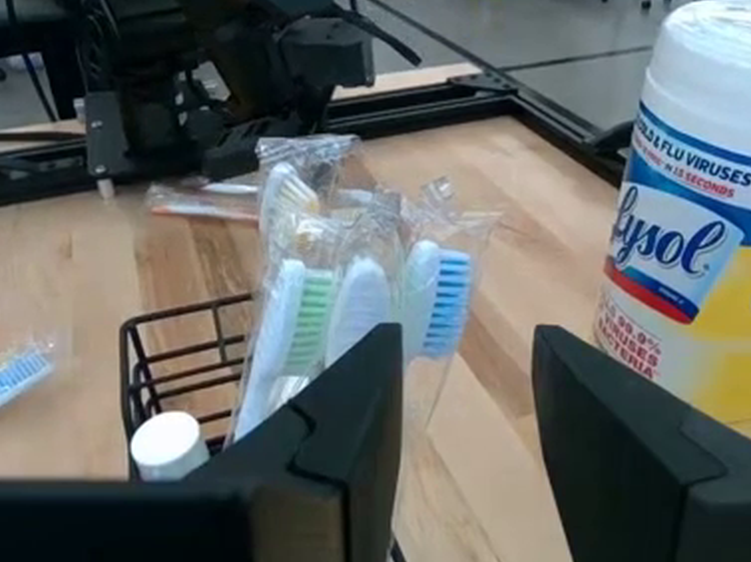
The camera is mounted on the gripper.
how long is the toothbrush at x=439, y=268 actually, not in the image
I need it in mm.
Answer:
29 mm
Depth to the toothbrush at x=439, y=268, please. I need it in mm.
Answer:
155 mm
